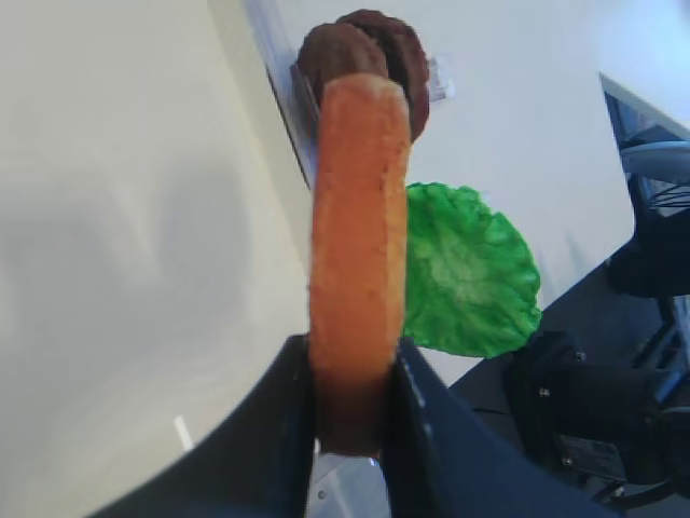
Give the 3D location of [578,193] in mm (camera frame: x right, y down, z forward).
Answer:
(247, -44, 566)

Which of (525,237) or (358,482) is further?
(525,237)

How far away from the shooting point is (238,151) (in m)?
0.32

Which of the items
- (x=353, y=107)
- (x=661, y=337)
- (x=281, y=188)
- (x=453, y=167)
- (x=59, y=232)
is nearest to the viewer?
(x=353, y=107)

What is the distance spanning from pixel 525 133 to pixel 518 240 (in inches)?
10.40

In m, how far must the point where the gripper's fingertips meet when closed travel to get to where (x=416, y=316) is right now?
0.25

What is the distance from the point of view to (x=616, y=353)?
2.37 metres

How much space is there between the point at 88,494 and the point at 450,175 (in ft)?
1.10

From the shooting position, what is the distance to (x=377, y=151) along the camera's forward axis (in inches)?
3.56

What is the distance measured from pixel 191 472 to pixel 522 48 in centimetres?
54.3

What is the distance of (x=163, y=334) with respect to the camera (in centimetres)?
28.7

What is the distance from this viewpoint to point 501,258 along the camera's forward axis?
0.990ft

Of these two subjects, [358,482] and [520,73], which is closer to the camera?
[358,482]

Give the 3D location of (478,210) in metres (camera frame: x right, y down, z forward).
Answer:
(0.076, -0.014, 0.303)

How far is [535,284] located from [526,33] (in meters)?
0.34

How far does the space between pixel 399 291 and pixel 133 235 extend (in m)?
0.23

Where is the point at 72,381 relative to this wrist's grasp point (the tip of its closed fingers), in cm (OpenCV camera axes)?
(-13.4, 4.3, 13.7)

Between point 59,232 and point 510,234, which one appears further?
point 510,234

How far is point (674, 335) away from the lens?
8.279ft

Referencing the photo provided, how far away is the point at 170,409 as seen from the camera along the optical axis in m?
0.28

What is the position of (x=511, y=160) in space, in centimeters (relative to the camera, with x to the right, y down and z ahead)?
(15.7, -7.1, 50.3)

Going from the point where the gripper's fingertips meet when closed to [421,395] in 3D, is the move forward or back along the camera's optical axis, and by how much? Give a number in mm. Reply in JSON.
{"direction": "back", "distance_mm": 32}

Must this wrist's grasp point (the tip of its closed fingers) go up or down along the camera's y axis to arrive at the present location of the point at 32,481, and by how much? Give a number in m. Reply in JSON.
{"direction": "down", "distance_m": 0.086}

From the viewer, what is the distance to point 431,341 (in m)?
0.36

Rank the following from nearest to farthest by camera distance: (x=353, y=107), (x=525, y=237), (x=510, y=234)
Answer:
(x=353, y=107) → (x=510, y=234) → (x=525, y=237)

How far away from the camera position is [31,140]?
258mm

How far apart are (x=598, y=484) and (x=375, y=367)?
50.5 cm
